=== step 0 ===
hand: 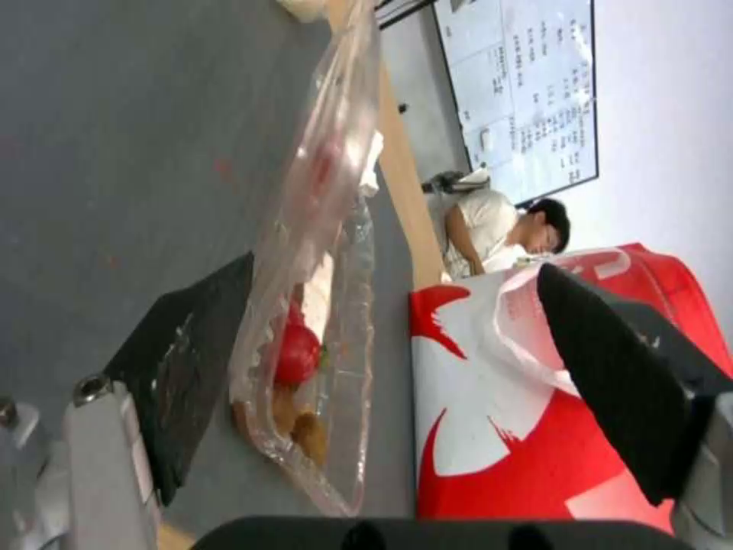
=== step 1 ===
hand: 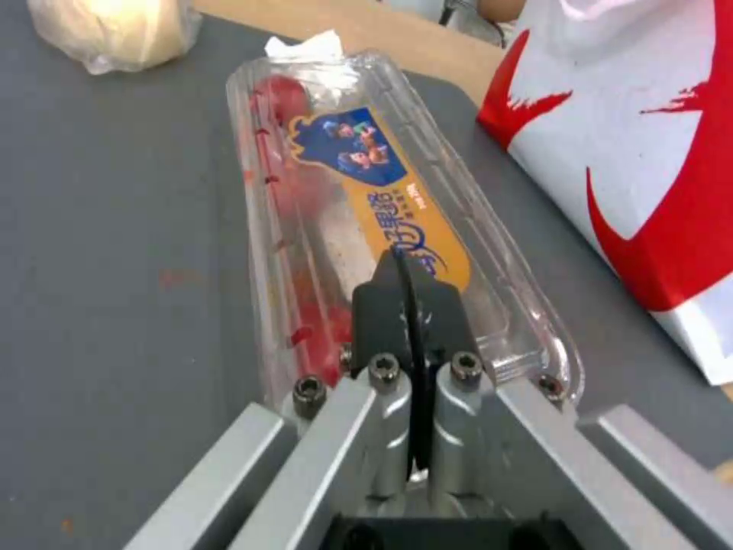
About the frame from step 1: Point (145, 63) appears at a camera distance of 24.2cm.
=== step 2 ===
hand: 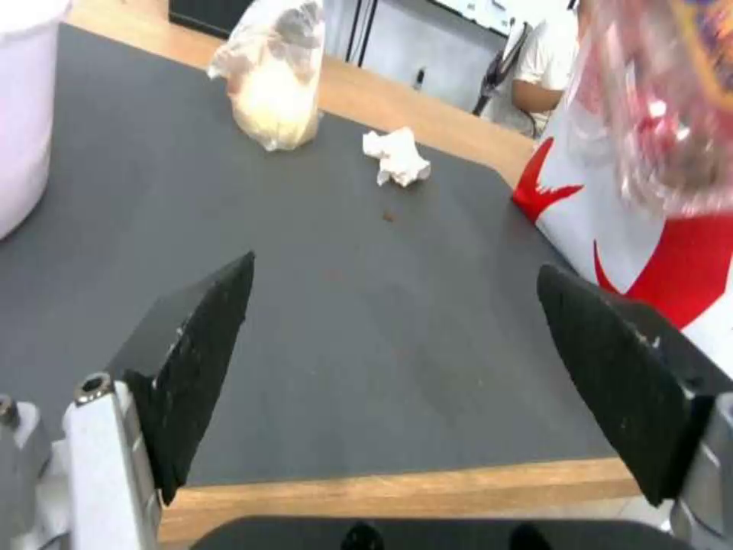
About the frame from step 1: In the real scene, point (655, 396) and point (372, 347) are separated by 22.1cm, point to point.
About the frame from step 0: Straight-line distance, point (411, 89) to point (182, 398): 335.1cm.
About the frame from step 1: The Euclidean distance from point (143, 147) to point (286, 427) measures 18.0cm.
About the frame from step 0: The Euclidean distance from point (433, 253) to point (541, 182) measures 286.6cm.
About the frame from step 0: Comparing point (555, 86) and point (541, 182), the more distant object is point (541, 182).
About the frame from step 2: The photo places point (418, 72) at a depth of 322.5cm.
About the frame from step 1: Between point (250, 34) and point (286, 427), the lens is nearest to point (286, 427).
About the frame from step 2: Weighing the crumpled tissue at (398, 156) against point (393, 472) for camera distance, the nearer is point (393, 472).
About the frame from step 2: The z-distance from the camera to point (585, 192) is 40.4cm.
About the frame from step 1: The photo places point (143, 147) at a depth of 20.4cm.
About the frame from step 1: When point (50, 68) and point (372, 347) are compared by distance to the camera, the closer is point (372, 347).
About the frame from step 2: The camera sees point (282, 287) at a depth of 25.1cm.
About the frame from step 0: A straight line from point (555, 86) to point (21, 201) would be 330.7cm long.
